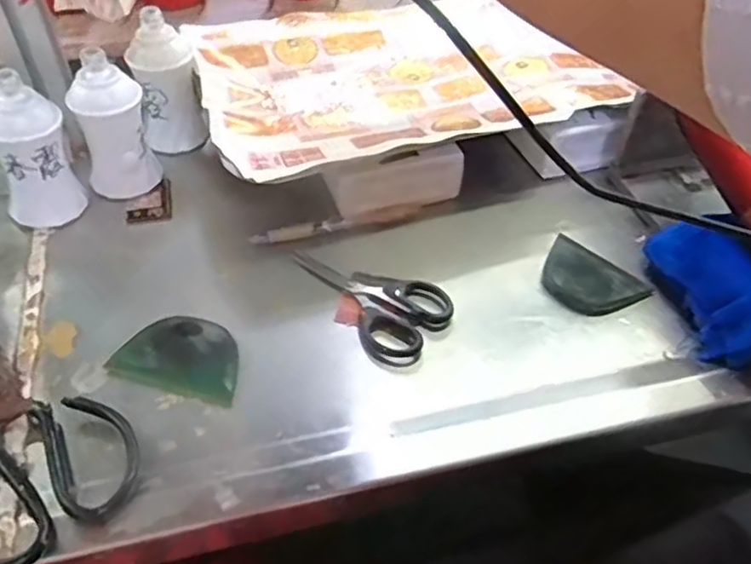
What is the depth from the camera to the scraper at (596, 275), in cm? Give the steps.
Edges: (555, 238), (651, 295)
Physical span across the line of sight ~ 8.7 cm
Span in the image = sqrt((651 - 555)**2 + (295 - 238)**2) = 112 px
Focal length ~ 670 px
Distance from the camera = focal length * physical span / span in the image = 670 * 8.7 / 112 = 52.0 cm
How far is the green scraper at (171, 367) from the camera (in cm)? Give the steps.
Edges: (104, 364), (233, 398)
Physical span across the line of sight ~ 9.2 cm
Span in the image = sqrt((233 - 104)**2 + (398 - 364)**2) = 133 px
Distance from the camera = focal length * physical span / span in the image = 670 * 9.2 / 133 = 46.3 cm
